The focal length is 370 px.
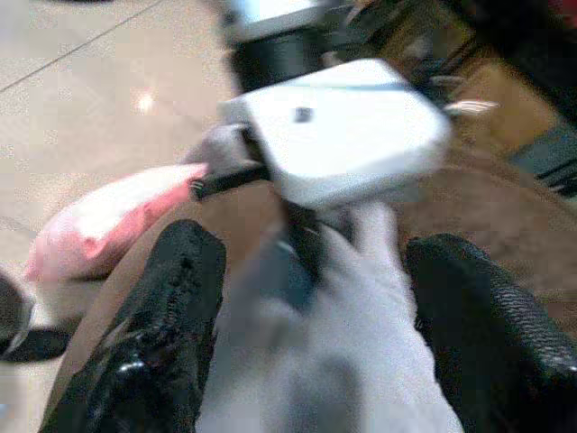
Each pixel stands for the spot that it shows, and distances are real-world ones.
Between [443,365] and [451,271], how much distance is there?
0.073 feet

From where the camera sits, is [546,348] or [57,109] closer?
[546,348]

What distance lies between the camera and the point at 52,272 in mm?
581

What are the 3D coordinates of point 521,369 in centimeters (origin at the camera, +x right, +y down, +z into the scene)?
(3.8, 2.6, 6.0)

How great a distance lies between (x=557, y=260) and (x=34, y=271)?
2.847ft

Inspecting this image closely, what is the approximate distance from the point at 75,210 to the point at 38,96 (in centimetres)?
56.5

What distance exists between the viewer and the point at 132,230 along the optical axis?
58.3 centimetres

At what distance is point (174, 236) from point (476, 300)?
6.4 cm

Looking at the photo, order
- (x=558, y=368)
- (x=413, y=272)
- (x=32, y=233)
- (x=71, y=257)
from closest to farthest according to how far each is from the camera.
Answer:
(x=558, y=368) → (x=413, y=272) → (x=71, y=257) → (x=32, y=233)

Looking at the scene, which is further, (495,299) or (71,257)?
(71,257)

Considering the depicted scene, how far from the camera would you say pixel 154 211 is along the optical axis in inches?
24.46

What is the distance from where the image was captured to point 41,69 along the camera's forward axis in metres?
0.974

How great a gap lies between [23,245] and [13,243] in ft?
0.067

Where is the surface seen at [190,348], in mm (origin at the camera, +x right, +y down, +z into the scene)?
(-18, 24, 65)

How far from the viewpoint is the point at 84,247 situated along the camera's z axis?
52.1 cm

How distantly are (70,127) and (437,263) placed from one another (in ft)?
3.506

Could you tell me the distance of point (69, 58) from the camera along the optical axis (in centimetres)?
102.6

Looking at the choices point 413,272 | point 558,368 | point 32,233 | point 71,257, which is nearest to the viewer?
point 558,368

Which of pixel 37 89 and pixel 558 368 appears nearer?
pixel 558 368

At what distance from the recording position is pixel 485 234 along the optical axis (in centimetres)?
61.0

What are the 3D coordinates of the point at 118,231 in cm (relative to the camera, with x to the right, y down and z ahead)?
(-26.3, 2.8, 56.1)

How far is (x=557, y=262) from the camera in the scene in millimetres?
561

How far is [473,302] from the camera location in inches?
2.82
